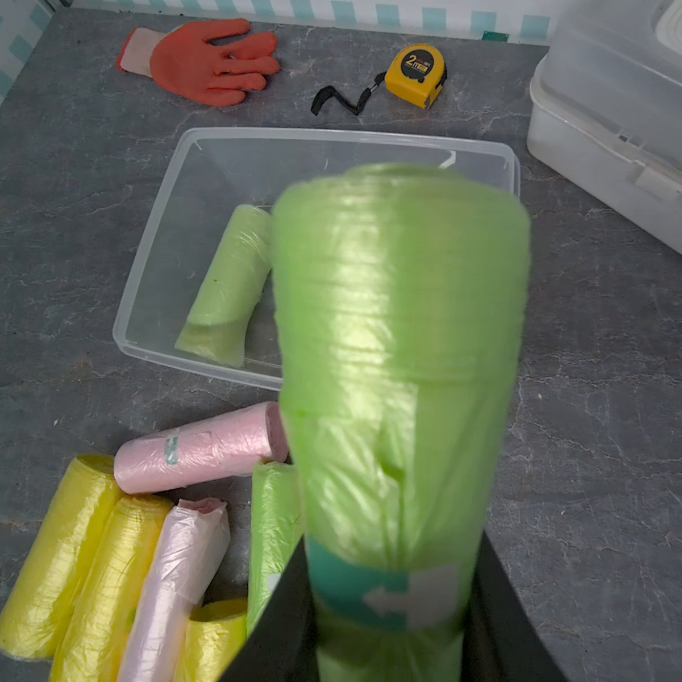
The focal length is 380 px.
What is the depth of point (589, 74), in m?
0.29
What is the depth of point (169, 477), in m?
0.31
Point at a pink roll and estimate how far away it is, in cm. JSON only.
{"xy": [217, 448], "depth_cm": 30.8}
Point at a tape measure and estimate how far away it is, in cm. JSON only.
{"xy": [414, 77], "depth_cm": 41.2}
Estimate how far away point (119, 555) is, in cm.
30.0
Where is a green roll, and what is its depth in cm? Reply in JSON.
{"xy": [213, 335], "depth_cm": 33.7}
